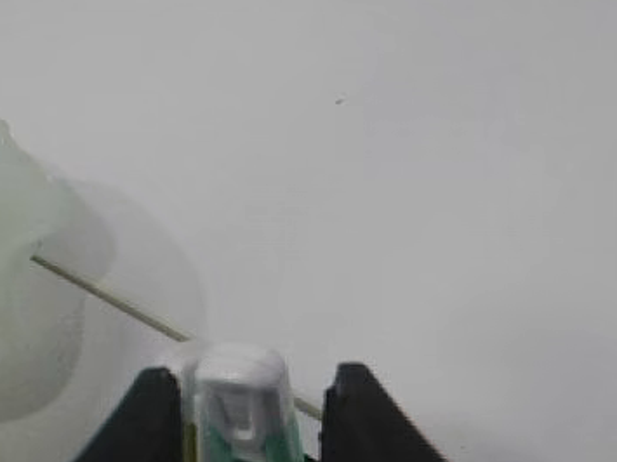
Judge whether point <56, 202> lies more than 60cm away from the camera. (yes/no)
no

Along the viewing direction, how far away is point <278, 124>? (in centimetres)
Estimated at 42.6cm.

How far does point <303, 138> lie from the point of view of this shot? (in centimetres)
Maybe 41.6cm.

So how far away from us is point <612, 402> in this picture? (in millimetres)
293mm.

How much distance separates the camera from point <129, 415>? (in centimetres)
It's roughly 10.0cm from the lens.

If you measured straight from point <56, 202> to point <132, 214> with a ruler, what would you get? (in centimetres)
Looks like 7.2cm.

